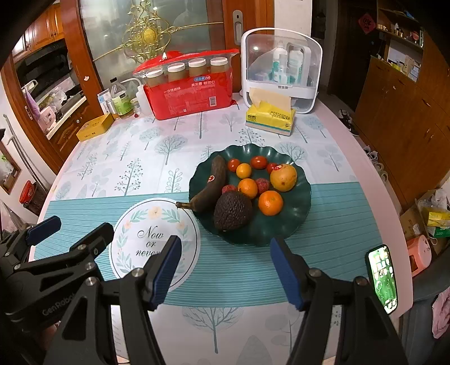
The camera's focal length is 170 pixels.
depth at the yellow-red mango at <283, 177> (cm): 30.1
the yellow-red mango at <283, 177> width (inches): 2.1
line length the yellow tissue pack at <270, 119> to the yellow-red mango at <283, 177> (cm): 21.4
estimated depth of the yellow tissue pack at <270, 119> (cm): 42.7
